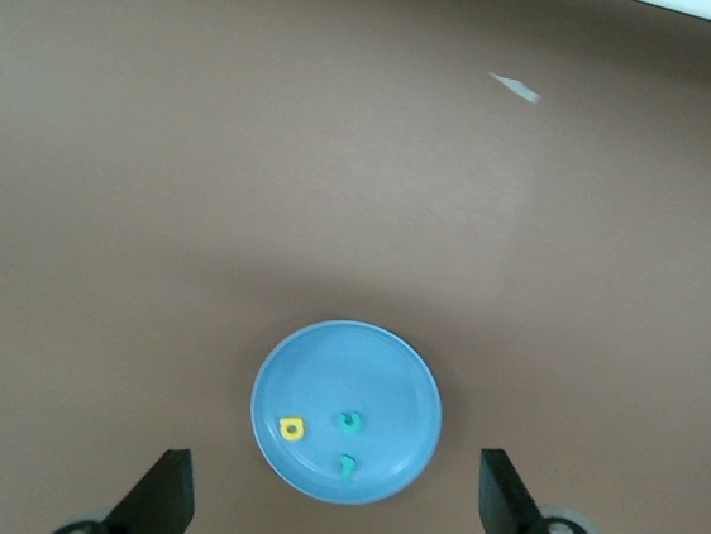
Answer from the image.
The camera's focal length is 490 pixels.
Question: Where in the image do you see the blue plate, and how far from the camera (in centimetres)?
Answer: x=348, y=411, 53 centimeters

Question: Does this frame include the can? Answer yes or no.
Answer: no

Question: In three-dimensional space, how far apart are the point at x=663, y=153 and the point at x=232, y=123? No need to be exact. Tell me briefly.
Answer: Close to 44 centimeters.

